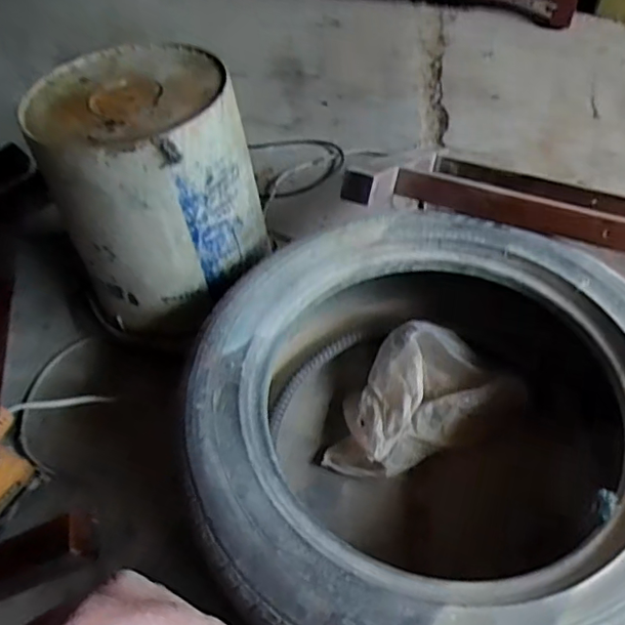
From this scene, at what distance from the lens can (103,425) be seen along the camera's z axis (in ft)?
2.94

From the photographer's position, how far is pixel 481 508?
0.75 metres

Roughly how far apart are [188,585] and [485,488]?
384 millimetres

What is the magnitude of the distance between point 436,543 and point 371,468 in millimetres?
122

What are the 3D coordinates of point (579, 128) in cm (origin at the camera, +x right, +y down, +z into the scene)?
(54.6, -37.6, 120.6)

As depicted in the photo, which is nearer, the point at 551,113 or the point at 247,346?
the point at 247,346

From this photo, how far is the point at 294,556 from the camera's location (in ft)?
1.77

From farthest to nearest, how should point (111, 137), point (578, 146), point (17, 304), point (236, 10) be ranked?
point (236, 10) → point (578, 146) → point (17, 304) → point (111, 137)

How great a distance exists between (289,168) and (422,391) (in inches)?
22.66

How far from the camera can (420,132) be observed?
1.23 meters

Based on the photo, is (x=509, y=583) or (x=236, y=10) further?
(x=236, y=10)

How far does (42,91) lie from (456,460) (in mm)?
708

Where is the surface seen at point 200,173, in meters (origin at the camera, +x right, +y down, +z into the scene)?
(-0.134, -0.166, 0.704)

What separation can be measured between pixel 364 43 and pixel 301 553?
125.2 centimetres

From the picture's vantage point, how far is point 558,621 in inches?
19.59

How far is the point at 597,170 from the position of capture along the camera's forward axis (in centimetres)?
112.6

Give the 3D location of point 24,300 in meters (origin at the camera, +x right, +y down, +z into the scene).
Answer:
(-0.430, -0.018, 0.878)

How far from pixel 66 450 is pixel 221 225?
392 millimetres

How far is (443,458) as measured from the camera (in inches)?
30.61

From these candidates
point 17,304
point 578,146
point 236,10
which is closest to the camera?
point 17,304

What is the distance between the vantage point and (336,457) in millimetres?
806

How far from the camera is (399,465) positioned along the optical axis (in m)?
0.77

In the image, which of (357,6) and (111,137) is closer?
(111,137)
